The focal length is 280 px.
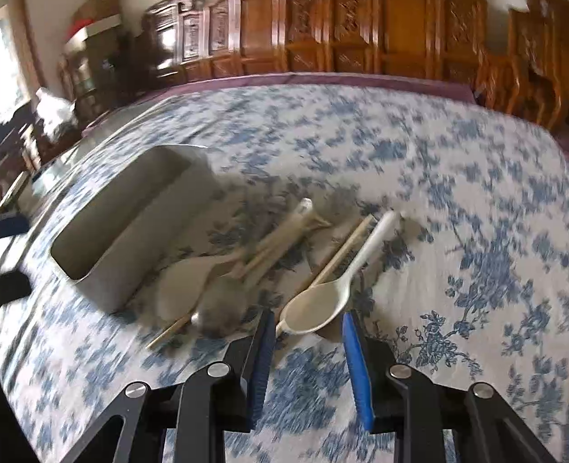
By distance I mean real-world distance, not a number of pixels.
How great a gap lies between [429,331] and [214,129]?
46.7cm

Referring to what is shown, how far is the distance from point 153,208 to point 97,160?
0.458m

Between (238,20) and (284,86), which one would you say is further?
(238,20)

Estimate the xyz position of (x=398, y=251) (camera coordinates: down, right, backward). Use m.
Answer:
(0.016, 0.099, -0.227)

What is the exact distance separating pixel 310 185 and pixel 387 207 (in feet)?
0.296

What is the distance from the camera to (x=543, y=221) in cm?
21.8

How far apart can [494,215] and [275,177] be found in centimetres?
25.7

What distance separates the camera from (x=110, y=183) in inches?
11.89

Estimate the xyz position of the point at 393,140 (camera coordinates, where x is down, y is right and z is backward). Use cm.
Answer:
(-13.3, 15.3, -36.2)

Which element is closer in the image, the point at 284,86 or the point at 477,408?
the point at 477,408

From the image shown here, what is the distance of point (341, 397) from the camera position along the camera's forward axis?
152 millimetres

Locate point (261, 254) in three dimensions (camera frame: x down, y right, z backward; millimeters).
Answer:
(20, -21, -246)

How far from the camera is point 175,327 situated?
202 mm

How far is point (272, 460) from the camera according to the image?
0.128 meters

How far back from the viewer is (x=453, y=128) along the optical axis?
382 millimetres

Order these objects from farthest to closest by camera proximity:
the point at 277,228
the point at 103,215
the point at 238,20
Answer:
1. the point at 238,20
2. the point at 103,215
3. the point at 277,228

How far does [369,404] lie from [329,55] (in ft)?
4.377

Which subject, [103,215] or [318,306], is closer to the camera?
[318,306]

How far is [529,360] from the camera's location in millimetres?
130

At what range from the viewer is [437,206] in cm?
25.9

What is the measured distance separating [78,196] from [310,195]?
450 mm

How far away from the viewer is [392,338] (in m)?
0.174

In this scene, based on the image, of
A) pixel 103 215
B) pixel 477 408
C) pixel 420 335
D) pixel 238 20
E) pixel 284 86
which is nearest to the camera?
pixel 477 408
